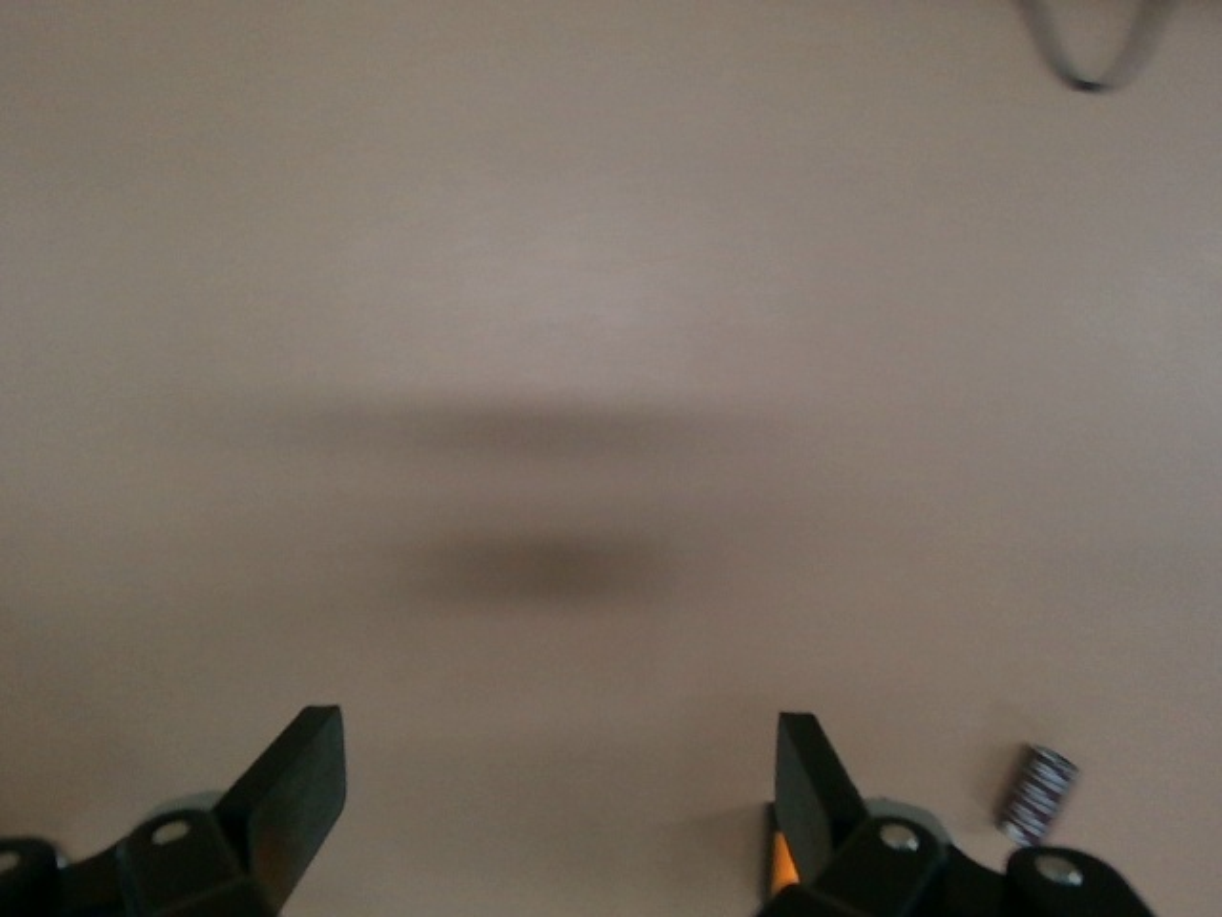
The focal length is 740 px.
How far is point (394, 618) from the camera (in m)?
0.451
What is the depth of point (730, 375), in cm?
44.5
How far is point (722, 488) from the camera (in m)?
0.455
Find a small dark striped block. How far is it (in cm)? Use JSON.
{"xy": [1041, 793], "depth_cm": 48.3}
